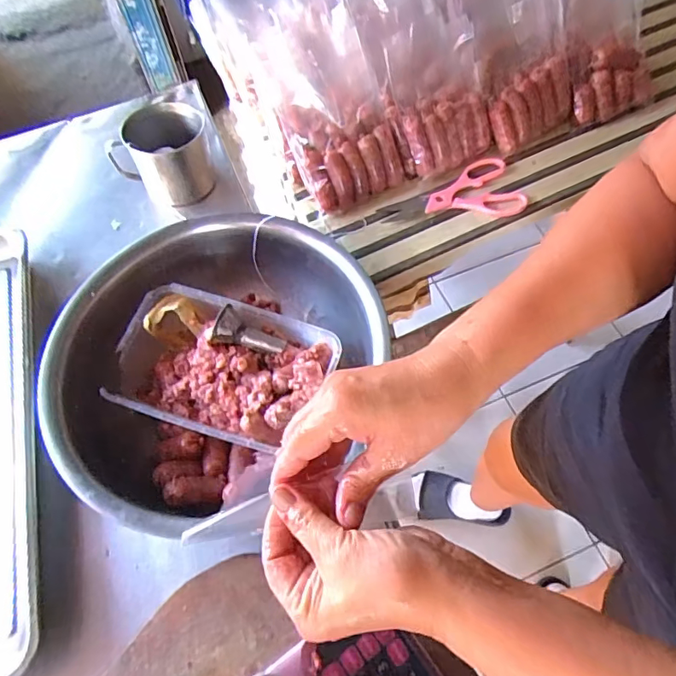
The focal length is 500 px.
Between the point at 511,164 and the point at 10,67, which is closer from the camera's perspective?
the point at 511,164

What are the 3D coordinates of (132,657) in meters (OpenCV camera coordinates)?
(-0.184, 0.286, 0.454)

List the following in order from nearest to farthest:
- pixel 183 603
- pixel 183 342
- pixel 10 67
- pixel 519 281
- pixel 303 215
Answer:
pixel 519 281
pixel 183 603
pixel 183 342
pixel 303 215
pixel 10 67

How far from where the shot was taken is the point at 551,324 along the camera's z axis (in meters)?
0.313

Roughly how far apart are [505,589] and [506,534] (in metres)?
0.945

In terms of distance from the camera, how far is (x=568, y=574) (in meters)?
1.095

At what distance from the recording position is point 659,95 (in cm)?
77.2

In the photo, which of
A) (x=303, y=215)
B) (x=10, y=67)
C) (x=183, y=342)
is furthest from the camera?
(x=10, y=67)

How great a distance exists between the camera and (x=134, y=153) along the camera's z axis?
0.716 meters

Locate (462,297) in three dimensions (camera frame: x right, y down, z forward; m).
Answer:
(0.297, -0.097, 1.193)

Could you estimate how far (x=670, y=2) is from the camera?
32.85 inches

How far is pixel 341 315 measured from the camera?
647 millimetres

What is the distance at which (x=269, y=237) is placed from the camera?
64.1 cm

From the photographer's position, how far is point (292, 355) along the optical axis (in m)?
0.597

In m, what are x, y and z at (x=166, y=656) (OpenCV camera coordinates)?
(-0.153, 0.285, 0.452)

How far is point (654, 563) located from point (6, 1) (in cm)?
294.8

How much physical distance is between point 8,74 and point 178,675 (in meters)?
2.281

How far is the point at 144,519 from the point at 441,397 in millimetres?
338

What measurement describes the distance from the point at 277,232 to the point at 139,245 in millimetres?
173

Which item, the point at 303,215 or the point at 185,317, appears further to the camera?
the point at 303,215

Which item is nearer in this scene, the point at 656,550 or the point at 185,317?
the point at 656,550

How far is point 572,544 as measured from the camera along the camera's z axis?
1.115 metres

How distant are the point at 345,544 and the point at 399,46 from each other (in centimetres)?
63.1
